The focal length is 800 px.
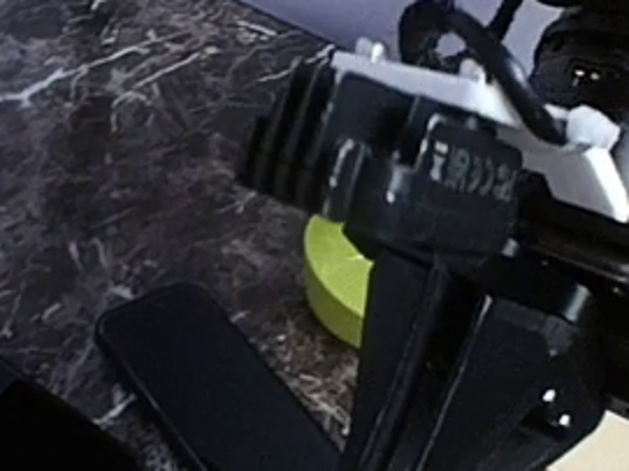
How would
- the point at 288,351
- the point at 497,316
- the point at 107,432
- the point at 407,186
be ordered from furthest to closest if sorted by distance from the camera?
the point at 288,351 → the point at 107,432 → the point at 497,316 → the point at 407,186

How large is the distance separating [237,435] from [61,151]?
255 mm

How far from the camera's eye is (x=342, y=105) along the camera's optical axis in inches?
4.84

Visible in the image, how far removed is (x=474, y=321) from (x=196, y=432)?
259 mm

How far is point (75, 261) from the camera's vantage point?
0.480 metres

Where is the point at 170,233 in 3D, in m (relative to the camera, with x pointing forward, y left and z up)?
(0.520, 0.095, 0.001)

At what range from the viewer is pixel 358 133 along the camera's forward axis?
0.124 meters

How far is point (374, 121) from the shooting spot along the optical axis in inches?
4.92

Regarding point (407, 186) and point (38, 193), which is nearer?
point (407, 186)

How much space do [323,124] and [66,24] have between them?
24.28 inches

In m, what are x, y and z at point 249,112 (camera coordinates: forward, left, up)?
(0.645, 0.053, 0.100)

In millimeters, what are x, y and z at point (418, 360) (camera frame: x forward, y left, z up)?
(189, -25, -30)

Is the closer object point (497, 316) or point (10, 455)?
point (497, 316)

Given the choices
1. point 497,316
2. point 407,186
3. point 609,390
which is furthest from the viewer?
point 609,390

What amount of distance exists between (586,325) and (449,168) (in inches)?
2.76

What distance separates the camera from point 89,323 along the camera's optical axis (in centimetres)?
45.0

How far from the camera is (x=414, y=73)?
128 mm

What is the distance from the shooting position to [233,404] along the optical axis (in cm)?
42.6

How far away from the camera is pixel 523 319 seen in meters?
0.174

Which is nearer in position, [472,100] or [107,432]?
[472,100]

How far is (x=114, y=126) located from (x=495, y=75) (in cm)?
48.7

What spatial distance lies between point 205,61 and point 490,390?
21.86 inches

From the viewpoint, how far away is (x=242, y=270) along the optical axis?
515 mm
